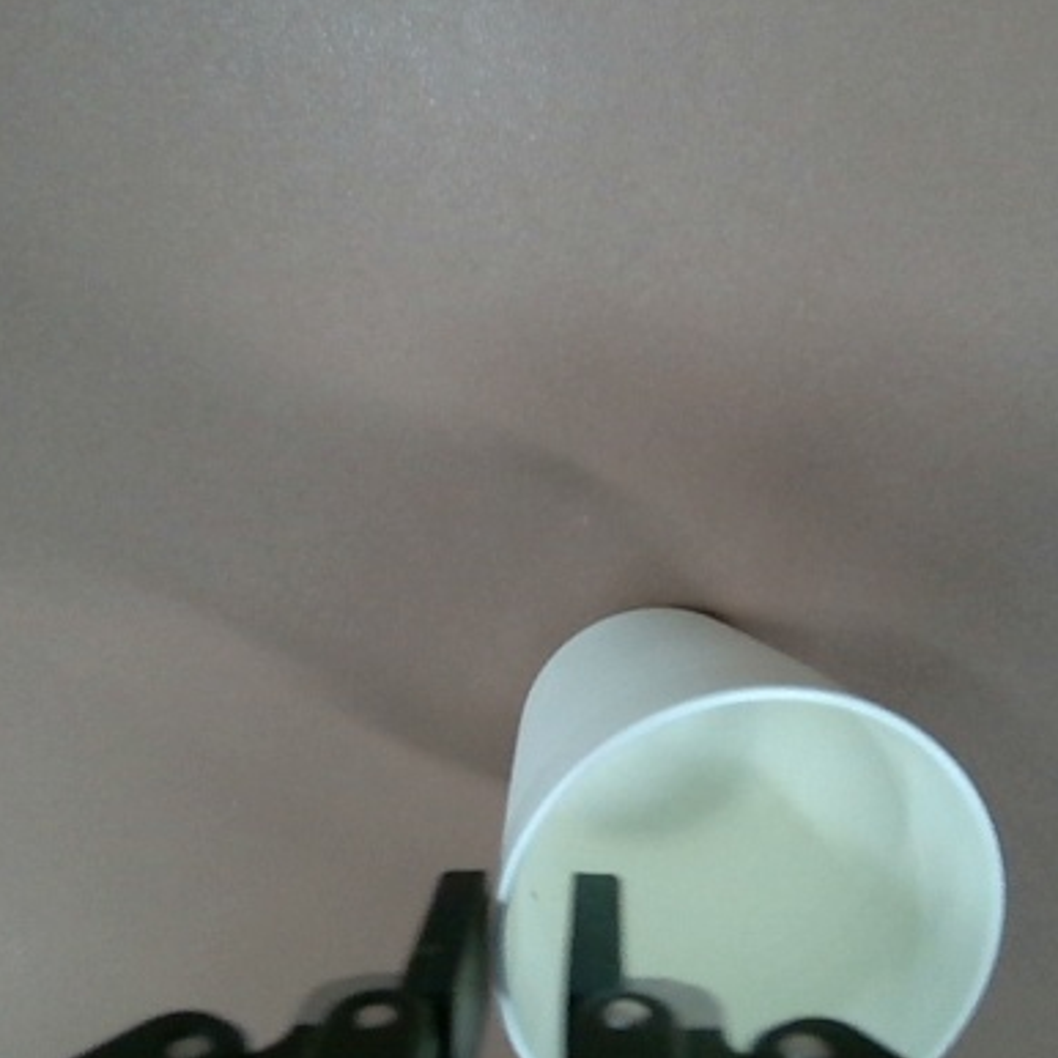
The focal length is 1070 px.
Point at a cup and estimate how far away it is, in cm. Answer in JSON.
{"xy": [798, 848], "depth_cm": 20.5}
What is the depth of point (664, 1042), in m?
0.114
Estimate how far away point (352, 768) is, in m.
0.251
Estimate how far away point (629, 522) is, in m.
0.227
